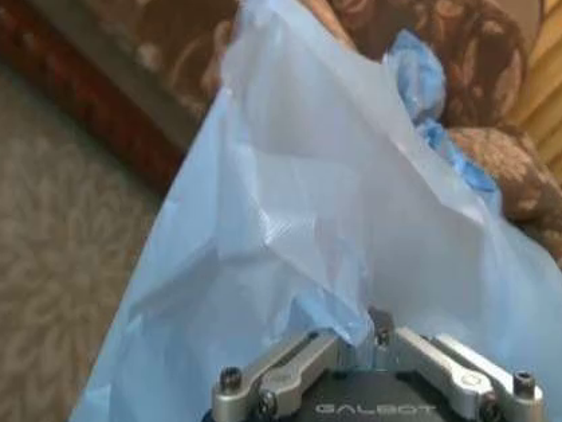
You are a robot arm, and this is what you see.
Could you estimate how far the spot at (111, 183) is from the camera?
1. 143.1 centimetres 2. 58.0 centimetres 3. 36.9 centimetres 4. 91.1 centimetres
4. 91.1 centimetres
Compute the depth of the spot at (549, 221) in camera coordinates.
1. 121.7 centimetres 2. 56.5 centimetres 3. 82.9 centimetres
1. 121.7 centimetres
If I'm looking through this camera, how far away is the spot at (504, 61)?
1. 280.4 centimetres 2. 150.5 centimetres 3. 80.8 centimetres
2. 150.5 centimetres
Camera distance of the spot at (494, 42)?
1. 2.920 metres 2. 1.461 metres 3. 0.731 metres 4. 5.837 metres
2. 1.461 metres
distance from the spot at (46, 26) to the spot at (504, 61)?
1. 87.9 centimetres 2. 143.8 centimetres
2. 143.8 centimetres
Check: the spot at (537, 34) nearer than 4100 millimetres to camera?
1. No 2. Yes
2. Yes
